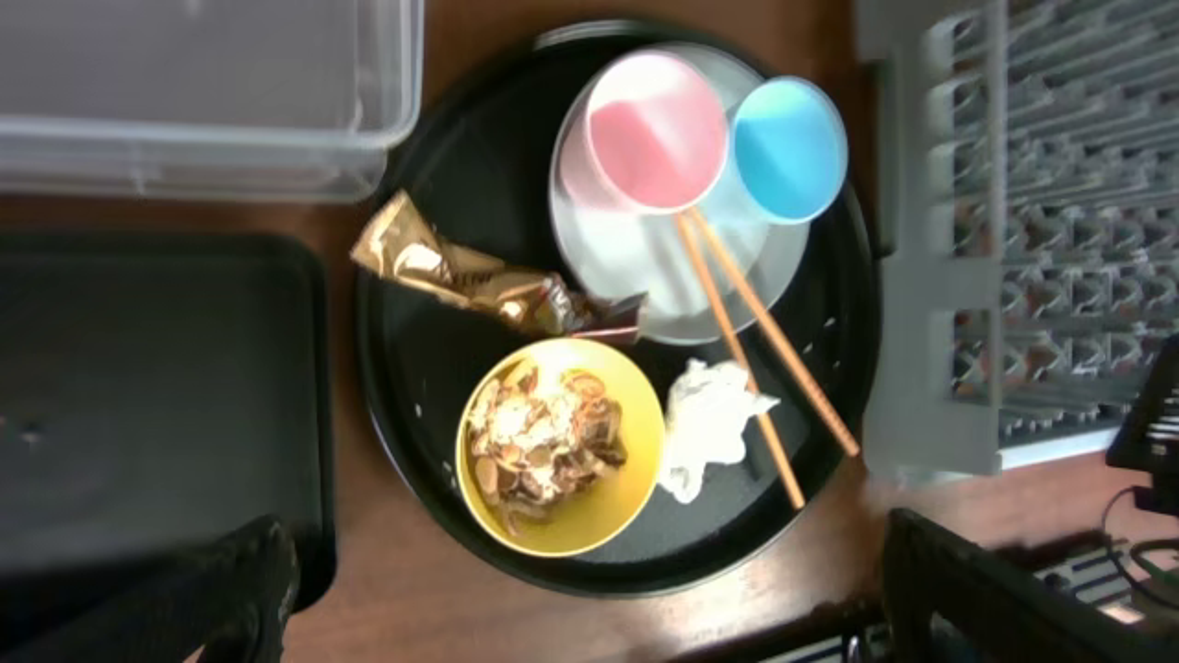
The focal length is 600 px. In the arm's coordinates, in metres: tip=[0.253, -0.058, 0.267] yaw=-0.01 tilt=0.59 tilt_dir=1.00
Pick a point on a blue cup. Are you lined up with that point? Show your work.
Blue cup: pixel (780, 185)
Going straight down, the gripper lands at: (430, 404)
Offset right in the picture ≈ 0.186 m
Offset up in the picture ≈ 0.129 m
Picture right, in the arm's axes = (cos(yaw), sin(yaw)) = (cos(-0.01), sin(-0.01)) = (1.000, -0.010)
Picture up, in the arm's axes = (-sin(yaw), cos(yaw)) = (0.010, 1.000)
Move = offset right × picture right + offset up × picture up = 0.186 × (1.000, -0.010) + 0.129 × (0.010, 1.000) = (0.187, 0.127) m
Goal = tip + move = (0.253, -0.058) + (0.187, 0.127) = (0.440, 0.069) m
Distance to move = √(0.187² + 0.127²) = 0.226 m
Lined up (within 0.02 m)? 0.226 ≥ 0.02, so no
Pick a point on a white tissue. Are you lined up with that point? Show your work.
White tissue: pixel (713, 406)
Going straight down, the gripper lands at: (430, 404)
Offset right in the picture ≈ 0.167 m
Offset up in the picture ≈ -0.001 m
Picture right, in the arm's axes = (cos(yaw), sin(yaw)) = (cos(-0.01), sin(-0.01)) = (1.000, -0.010)
Picture up, in the arm's axes = (-sin(yaw), cos(yaw)) = (0.010, 1.000)
Move = offset right × picture right + offset up × picture up = 0.167 × (1.000, -0.010) + (-0.001) × (0.010, 1.000) = (0.167, -0.003) m
Goal = tip + move = (0.253, -0.058) + (0.167, -0.003) = (0.420, -0.061) m
Distance to move = √(0.167² + (-0.003)²) = 0.167 m
Lined up (within 0.02 m)? 0.167 ≥ 0.02, so no
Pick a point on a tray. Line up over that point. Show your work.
Tray: pixel (468, 164)
Going straight down, the gripper lands at: (430, 404)
Offset right in the picture ≈ 0.018 m
Offset up in the picture ≈ 0.140 m
Picture right, in the arm's axes = (cos(yaw), sin(yaw)) = (cos(-0.01), sin(-0.01)) = (1.000, -0.010)
Picture up, in the arm's axes = (-sin(yaw), cos(yaw)) = (0.010, 1.000)
Move = offset right × picture right + offset up × picture up = 0.018 × (1.000, -0.010) + 0.140 × (0.010, 1.000) = (0.019, 0.140) m
Goal = tip + move = (0.253, -0.058) + (0.019, 0.140) = (0.272, 0.082) m
Distance to move = √(0.019² + 0.140²) = 0.141 m
Already lined up (within 0.02 m)? 0.141 ≥ 0.02, so no
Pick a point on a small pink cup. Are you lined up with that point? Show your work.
Small pink cup: pixel (645, 150)
Going straight down, the gripper lands at: (430, 404)
Offset right in the picture ≈ 0.108 m
Offset up in the picture ≈ 0.144 m
Picture right, in the arm's axes = (cos(yaw), sin(yaw)) = (cos(-0.01), sin(-0.01)) = (1.000, -0.010)
Picture up, in the arm's axes = (-sin(yaw), cos(yaw)) = (0.010, 1.000)
Move = offset right × picture right + offset up × picture up = 0.108 × (1.000, -0.010) + 0.144 × (0.010, 1.000) = (0.109, 0.143) m
Goal = tip + move = (0.253, -0.058) + (0.109, 0.143) = (0.362, 0.085) m
Distance to move = √(0.109² + 0.143²) = 0.180 m
Lined up (within 0.02 m)? 0.180 ≥ 0.02, so no
